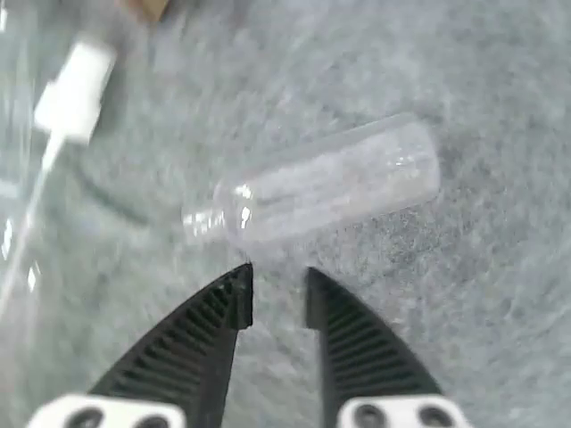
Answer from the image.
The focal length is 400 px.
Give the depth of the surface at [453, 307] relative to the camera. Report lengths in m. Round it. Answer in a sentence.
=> From the lens, the surface at [453, 307] is about 0.24 m away.
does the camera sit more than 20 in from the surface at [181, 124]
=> No.
